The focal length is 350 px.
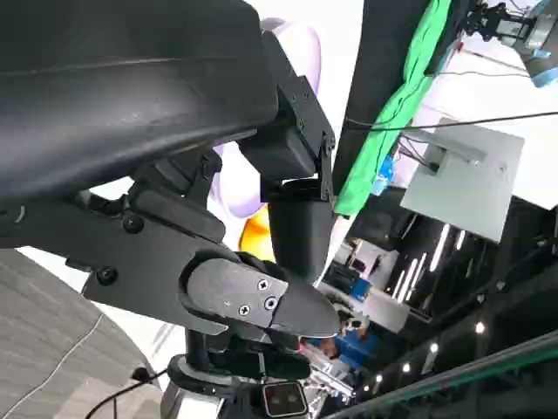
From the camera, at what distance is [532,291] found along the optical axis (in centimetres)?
316.0

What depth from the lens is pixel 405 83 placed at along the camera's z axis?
0.620 meters

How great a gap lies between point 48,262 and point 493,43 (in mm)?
1918

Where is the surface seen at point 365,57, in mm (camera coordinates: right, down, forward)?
(146, -274, 607)

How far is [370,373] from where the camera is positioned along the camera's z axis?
5.202 m

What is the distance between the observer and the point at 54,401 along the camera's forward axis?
1399mm

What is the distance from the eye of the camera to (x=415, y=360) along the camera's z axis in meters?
4.546

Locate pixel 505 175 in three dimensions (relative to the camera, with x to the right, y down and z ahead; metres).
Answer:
(0.814, -0.132, 1.250)

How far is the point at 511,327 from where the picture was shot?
3.492 m

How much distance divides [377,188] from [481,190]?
0.372 meters

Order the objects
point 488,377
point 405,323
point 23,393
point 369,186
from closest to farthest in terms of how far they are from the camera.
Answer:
point 369,186
point 23,393
point 488,377
point 405,323

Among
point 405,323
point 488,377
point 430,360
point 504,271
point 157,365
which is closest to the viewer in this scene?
point 157,365

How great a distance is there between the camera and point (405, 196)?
1241 mm

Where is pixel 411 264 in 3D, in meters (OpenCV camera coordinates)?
(1.954, 0.826, 5.221)

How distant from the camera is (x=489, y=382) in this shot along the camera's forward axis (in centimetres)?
316.6

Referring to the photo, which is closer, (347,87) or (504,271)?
(347,87)

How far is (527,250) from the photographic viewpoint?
12.095 feet

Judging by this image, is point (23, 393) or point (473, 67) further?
point (473, 67)

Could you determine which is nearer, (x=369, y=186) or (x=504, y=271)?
(x=369, y=186)

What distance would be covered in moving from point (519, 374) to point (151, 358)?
3.593 metres

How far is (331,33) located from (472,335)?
4231 mm

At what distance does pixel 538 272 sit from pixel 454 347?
1.275 m

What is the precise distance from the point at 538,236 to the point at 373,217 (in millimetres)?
2694
